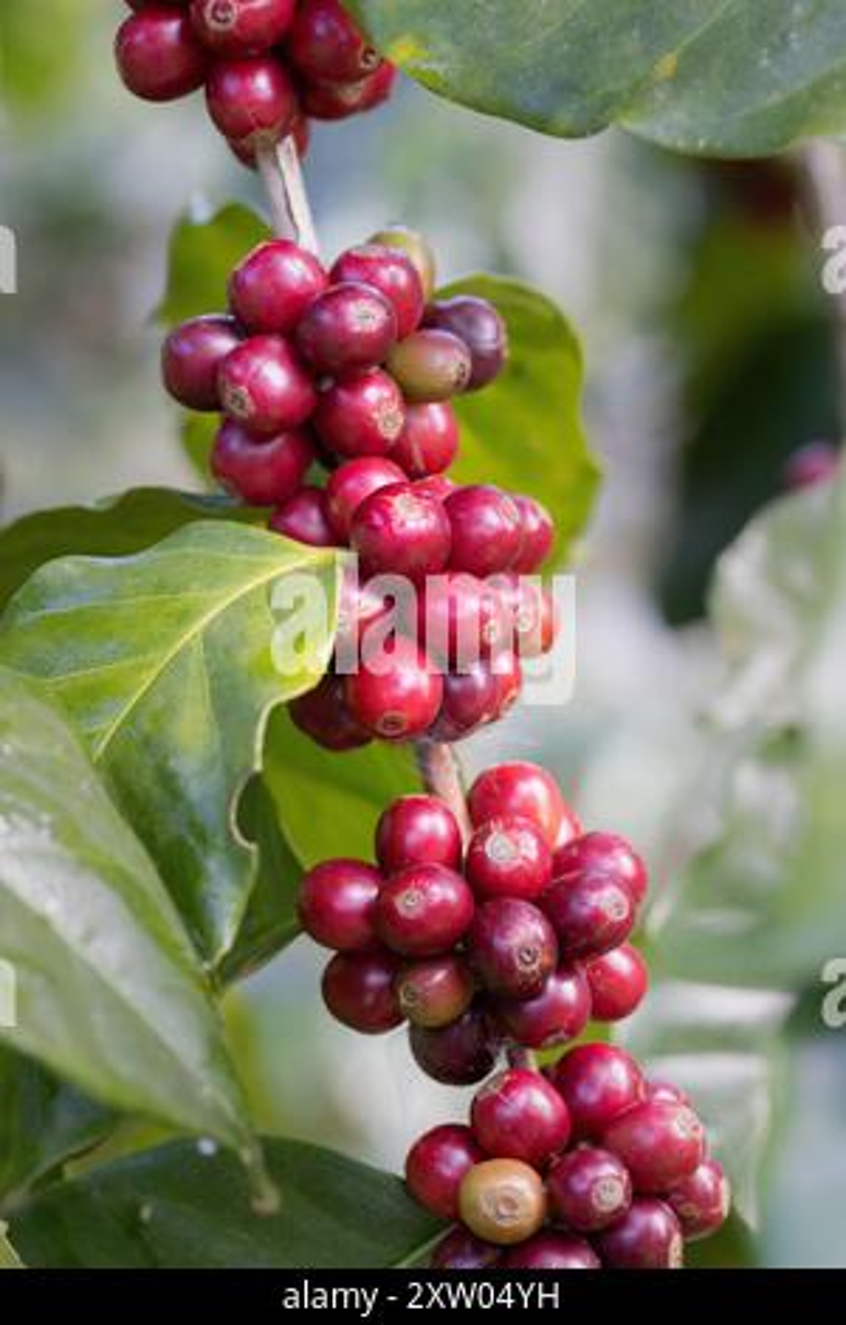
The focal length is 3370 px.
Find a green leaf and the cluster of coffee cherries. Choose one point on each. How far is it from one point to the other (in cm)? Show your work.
Green leaf: at (221, 1213), depth ≈ 50.3 cm
Cluster of coffee cherries: at (379, 477), depth ≈ 48.7 cm
Gap in the image plane ≈ 11.1 cm
Depth gap = 50.3 − 48.7 = 1.6 cm
Distance = √(gap in the image plane² + depth gap²) = √(11.1² + 1.6²) = 11.2 cm
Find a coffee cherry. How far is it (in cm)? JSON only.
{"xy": [523, 799], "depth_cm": 49.2}
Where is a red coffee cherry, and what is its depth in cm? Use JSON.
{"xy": [424, 911], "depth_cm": 46.7}
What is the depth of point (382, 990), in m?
0.480
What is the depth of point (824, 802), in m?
0.430
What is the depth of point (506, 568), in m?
0.492
